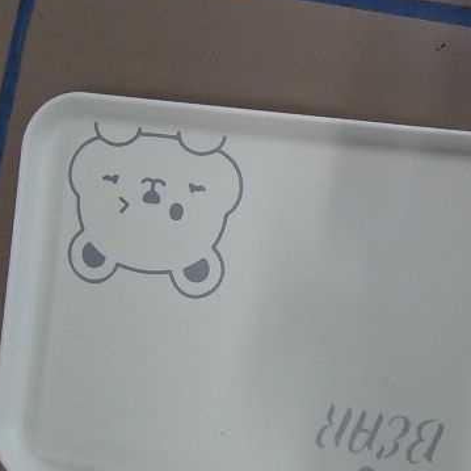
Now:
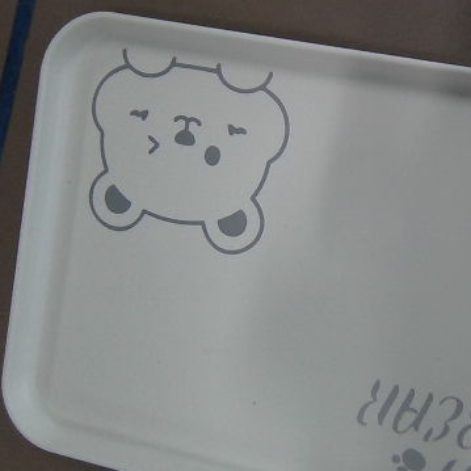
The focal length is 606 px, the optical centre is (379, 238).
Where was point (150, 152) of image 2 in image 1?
[121, 212]
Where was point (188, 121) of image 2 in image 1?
[154, 182]
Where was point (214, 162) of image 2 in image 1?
[178, 217]
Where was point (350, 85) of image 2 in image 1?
[294, 144]
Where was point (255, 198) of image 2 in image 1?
[215, 247]
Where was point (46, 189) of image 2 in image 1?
[29, 249]
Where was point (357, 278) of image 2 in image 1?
[309, 313]
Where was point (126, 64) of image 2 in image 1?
[98, 136]
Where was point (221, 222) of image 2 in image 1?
[186, 270]
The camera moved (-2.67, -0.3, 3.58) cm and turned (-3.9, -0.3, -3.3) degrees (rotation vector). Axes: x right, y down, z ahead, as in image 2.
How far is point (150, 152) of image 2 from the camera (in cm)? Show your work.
In image 1: (121, 212)
Lens distortion: small
Corrected for the turn = (121, 212) rotated by (3.9, 0.3, 3.3) degrees = (126, 156)
Disparity in x = 126 − 150 = -24 px
Pixels from centre = 126 − 379 = -253 px
Depth = (focal length × move right − pixels from centre × move ahead) / disparity = (606 × (-2.67) − (-253) × 3.58) / (-24) = (-1618.02 − (-905.74)) / (-24) = -712.28 / (-24) = 29.7 cm
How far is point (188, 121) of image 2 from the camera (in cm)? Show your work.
In image 1: (154, 182)
Lens distortion: small
Corrected for the turn = (154, 182) rotated by (3.9, 0.3, 3.3) degrees = (160, 127)
Disparity in x = 160 − 188 = -28 px
Pixels from centre = 160 − 379 = -219 px
Depth = (focal length × move right − pixels from centre × move ahead) / disparity = (606 × (-2.67) − (-219) × 3.58) / (-28) = (-1618.02 − (-784.02)) / (-28) = -834 / (-28) = 29.8 cm
